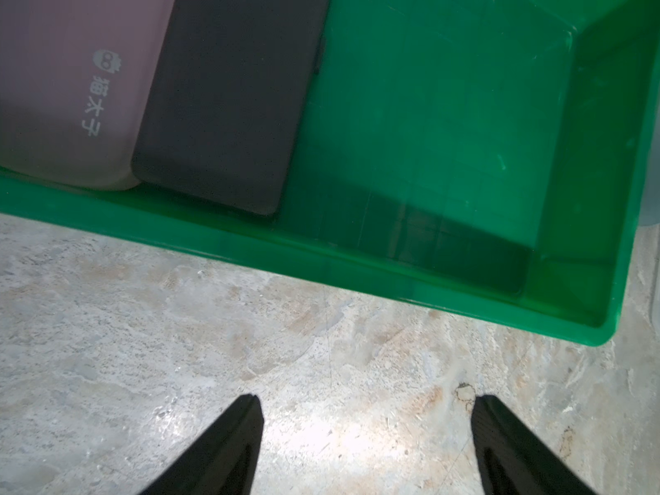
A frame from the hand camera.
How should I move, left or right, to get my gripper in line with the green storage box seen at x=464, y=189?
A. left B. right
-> B.
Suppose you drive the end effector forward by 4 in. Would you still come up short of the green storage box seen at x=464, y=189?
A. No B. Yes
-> B.
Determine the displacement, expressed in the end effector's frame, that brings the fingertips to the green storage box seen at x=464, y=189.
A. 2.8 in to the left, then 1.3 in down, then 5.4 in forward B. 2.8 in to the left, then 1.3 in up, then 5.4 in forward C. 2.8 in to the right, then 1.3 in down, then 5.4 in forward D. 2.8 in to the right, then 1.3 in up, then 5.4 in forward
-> D.
